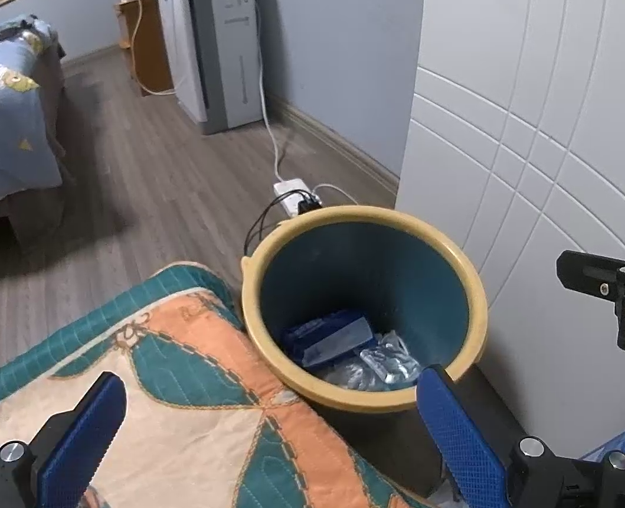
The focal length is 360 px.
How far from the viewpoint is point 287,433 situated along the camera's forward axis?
28.0 centimetres

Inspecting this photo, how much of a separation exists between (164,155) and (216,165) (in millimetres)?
210

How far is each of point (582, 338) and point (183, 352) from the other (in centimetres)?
47.8

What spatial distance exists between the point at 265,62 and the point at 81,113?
1.00 metres

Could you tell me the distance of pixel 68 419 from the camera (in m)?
0.07

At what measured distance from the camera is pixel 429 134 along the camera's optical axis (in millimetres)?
515

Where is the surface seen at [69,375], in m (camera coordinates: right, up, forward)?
(-0.251, -0.126, 0.301)

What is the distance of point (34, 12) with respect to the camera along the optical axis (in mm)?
1833

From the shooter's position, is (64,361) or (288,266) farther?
(288,266)

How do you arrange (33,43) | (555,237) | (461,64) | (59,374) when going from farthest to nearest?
1. (33,43)
2. (461,64)
3. (555,237)
4. (59,374)

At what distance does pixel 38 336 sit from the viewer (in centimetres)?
58.7

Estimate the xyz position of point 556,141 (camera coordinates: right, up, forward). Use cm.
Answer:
(27.8, 12.8, 32.9)

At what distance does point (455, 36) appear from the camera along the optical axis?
15.28 inches

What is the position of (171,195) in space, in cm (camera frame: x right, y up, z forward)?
(-37.6, 16.0, 91.7)

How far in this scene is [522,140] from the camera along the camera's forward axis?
37.2cm

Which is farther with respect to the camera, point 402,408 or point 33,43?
point 33,43

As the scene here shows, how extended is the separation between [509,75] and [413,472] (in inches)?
21.54

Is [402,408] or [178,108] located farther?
[178,108]

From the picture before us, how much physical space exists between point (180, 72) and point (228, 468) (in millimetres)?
1280

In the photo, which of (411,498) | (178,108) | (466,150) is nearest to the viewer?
(411,498)

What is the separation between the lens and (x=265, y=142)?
1.12 meters

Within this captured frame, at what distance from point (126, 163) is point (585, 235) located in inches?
47.34

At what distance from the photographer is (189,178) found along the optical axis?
0.98 metres
